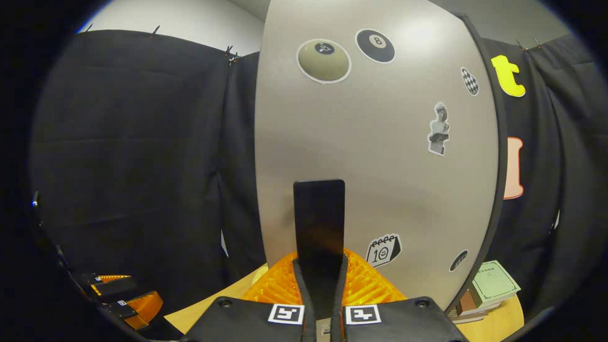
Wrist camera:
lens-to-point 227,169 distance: 0.91 m
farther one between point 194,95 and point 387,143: point 194,95
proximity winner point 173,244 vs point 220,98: point 173,244
